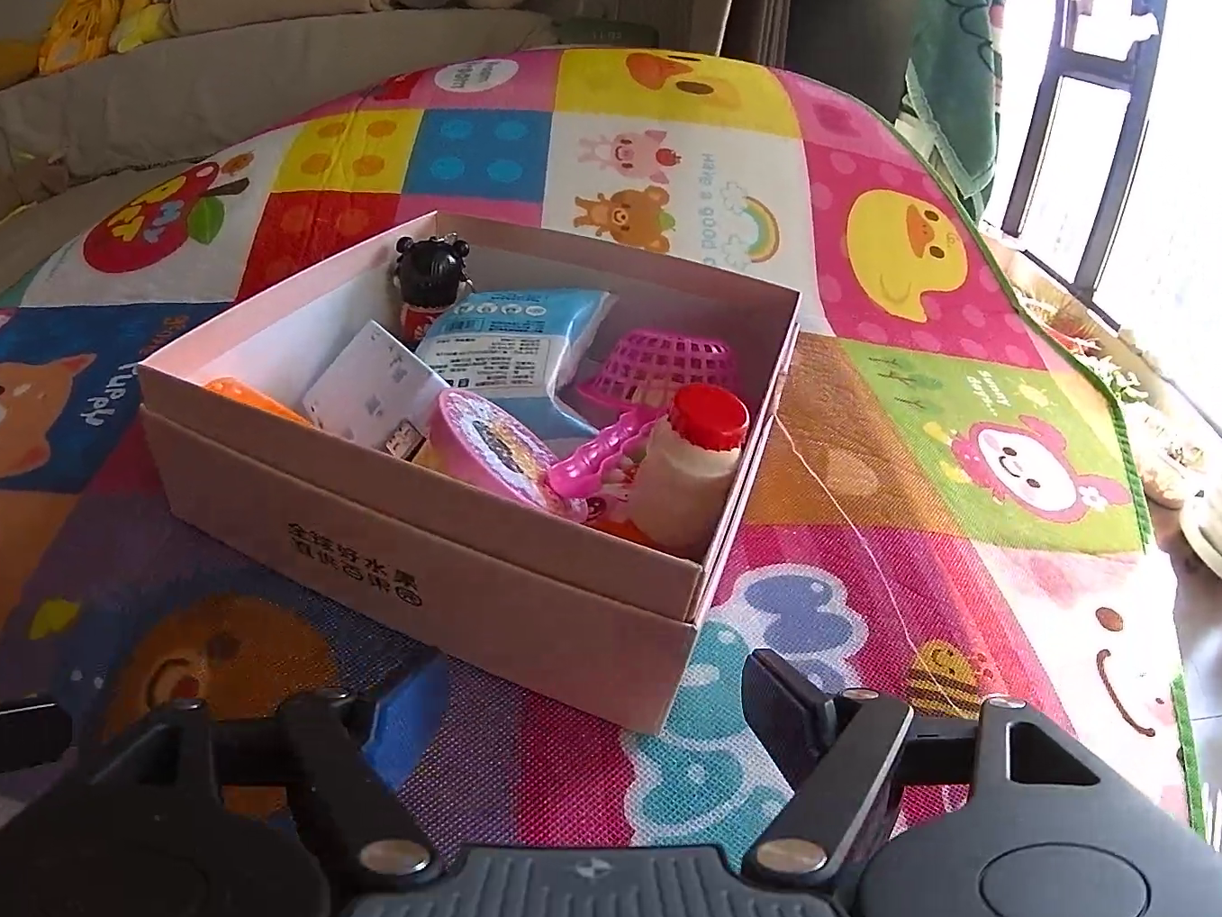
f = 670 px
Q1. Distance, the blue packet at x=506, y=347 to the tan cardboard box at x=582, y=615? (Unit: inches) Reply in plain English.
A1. The blue packet at x=506, y=347 and the tan cardboard box at x=582, y=615 are 5 in apart.

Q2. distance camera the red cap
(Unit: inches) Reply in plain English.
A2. The camera sees the red cap at a depth of 7 in.

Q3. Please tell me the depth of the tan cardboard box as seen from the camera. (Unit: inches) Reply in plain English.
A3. The camera sees the tan cardboard box at a depth of 6 in.

